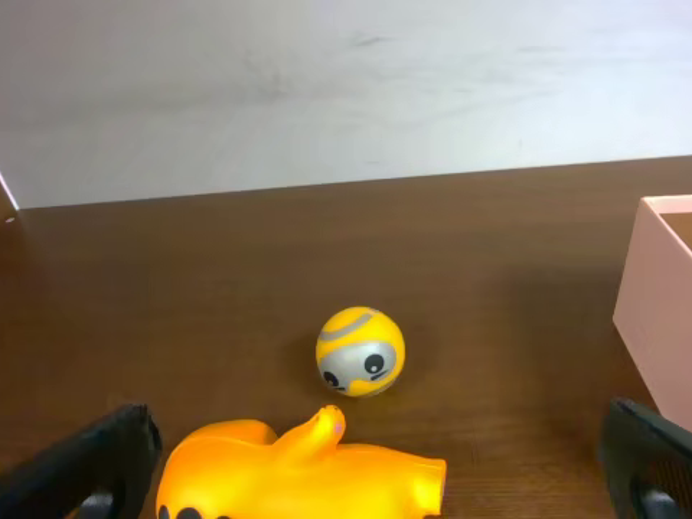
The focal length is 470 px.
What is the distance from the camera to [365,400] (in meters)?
0.313

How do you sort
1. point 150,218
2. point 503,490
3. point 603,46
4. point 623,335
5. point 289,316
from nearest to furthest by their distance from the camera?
point 503,490, point 623,335, point 289,316, point 603,46, point 150,218

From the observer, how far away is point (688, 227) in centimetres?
28.0

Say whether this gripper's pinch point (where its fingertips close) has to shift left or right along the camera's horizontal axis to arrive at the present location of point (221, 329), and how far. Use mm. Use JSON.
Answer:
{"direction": "left", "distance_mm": 110}

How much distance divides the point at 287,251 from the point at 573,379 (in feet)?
0.988

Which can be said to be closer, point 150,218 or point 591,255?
point 591,255

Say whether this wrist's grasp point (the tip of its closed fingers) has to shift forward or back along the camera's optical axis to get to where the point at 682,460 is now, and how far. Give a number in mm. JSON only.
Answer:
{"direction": "back", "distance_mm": 29}

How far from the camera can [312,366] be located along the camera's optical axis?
34.7 cm

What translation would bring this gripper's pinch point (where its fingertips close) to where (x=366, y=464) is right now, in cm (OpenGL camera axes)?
(0.4, -6.5, -12.9)

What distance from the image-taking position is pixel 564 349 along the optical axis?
323mm

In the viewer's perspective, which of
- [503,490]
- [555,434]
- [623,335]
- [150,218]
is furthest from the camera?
[150,218]

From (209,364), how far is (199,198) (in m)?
0.338

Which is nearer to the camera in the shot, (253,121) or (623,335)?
(623,335)

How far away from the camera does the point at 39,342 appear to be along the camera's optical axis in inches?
16.65

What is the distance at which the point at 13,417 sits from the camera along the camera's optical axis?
0.351 meters

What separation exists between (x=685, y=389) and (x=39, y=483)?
0.940ft

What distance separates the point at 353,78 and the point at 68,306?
390 millimetres

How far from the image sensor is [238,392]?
1.104ft

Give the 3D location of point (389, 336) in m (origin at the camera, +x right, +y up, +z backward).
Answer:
(0.029, -0.050, -0.302)

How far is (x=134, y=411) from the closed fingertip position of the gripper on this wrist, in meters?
0.047

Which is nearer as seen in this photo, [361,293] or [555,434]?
[555,434]

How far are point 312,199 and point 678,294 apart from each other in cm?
42.9

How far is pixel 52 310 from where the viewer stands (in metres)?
0.462

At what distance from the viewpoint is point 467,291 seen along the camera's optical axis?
395mm

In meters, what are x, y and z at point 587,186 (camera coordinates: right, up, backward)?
(0.283, 0.085, -0.527)

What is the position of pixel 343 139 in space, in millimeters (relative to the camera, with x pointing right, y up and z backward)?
(-2, 153, -599)

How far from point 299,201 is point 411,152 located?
0.157 m
